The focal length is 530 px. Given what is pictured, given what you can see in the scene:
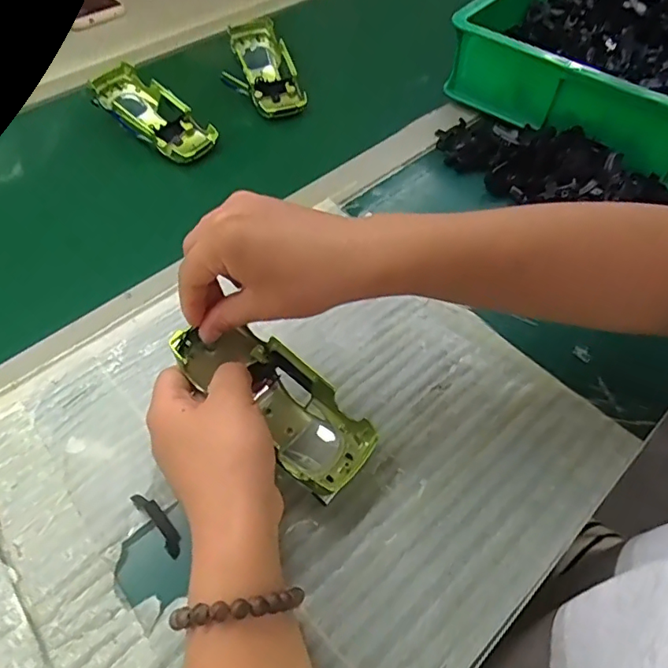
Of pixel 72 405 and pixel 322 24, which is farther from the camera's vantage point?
pixel 322 24

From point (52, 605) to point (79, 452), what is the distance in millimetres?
86

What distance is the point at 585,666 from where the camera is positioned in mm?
272

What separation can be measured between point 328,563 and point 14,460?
202 mm

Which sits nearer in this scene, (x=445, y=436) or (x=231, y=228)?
(x=231, y=228)

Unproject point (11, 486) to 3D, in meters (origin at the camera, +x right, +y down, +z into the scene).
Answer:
(-0.193, 0.091, 0.317)

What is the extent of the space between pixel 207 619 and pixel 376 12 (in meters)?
1.452

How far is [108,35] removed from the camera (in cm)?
67.3

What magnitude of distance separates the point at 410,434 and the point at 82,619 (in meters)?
0.211

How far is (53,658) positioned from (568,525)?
0.287 metres

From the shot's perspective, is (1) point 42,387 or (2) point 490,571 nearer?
(2) point 490,571

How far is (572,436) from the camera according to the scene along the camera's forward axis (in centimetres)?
34.6

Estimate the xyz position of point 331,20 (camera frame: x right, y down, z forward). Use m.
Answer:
(-0.007, -0.830, 1.403)

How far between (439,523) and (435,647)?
2.51 inches

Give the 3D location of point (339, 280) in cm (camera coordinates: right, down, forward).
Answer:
(0.3, -2.8, 27.6)

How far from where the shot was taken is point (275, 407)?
33.8cm

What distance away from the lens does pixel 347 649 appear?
274 millimetres

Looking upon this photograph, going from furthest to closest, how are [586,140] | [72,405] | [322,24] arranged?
[322,24]
[586,140]
[72,405]

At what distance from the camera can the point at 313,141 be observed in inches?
69.09

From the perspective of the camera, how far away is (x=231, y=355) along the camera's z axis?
33.9 cm

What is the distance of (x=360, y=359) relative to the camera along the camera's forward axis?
0.382m

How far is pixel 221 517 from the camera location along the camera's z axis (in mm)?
243

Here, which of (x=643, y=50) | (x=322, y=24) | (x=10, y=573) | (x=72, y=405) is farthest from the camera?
(x=322, y=24)
